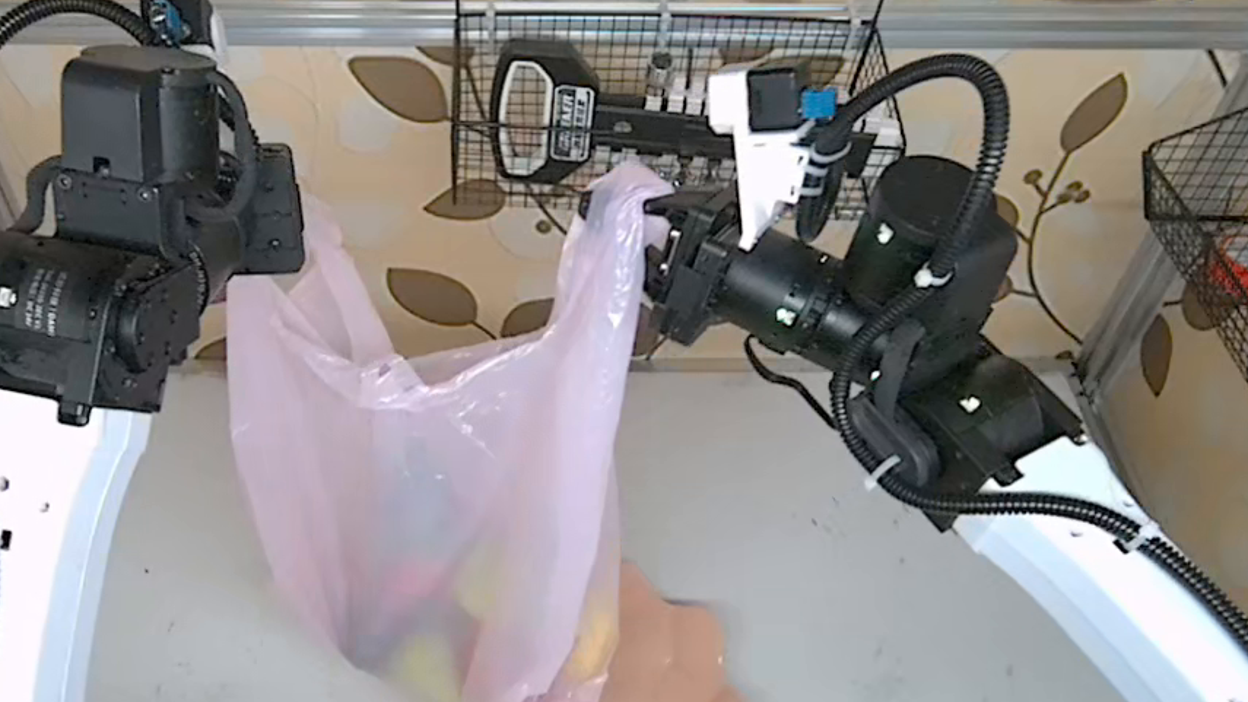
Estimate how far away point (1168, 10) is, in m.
0.930
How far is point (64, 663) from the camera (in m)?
0.445
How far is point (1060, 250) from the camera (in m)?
1.130
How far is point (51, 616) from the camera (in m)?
0.431
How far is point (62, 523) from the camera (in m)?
0.424
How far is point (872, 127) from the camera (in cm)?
83.5
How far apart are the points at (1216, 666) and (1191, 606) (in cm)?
2.7
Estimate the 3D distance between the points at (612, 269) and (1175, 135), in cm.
54.6
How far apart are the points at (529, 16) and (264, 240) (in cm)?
44.5
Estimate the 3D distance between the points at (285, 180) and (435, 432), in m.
0.193
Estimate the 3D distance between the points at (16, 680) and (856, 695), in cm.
74.8
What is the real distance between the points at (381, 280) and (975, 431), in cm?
78.0
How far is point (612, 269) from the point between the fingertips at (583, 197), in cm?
5.3
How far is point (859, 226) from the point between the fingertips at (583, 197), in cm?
17.2
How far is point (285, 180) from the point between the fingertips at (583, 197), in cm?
17.3
